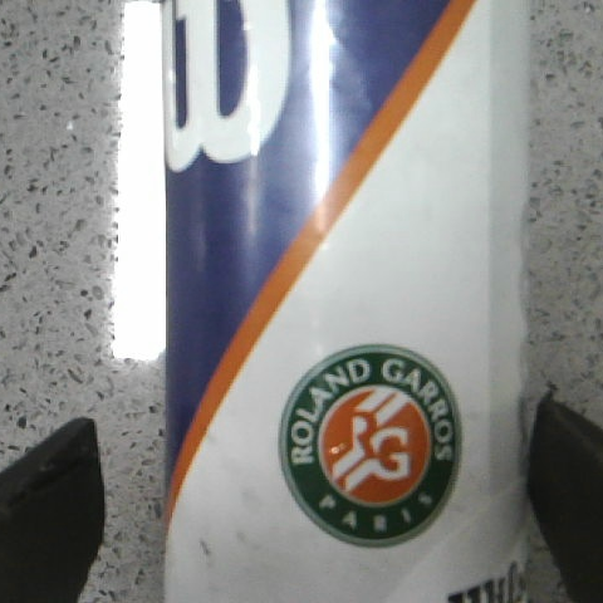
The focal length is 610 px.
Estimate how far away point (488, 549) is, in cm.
8.8
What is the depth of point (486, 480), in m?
0.09
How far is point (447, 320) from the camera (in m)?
0.08
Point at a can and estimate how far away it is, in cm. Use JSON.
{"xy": [347, 135], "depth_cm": 7.9}
